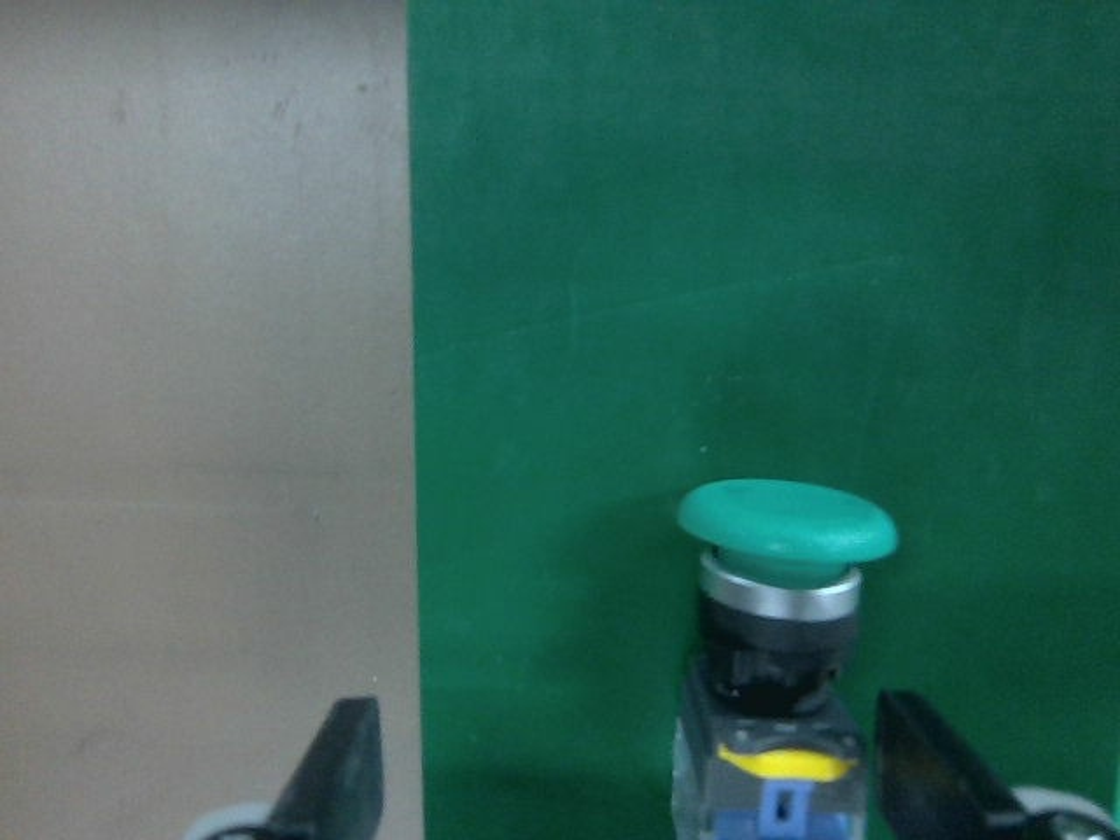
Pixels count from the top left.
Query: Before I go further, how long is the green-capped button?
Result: roughly 1.6 inches
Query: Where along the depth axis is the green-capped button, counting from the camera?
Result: roughly 5.5 inches
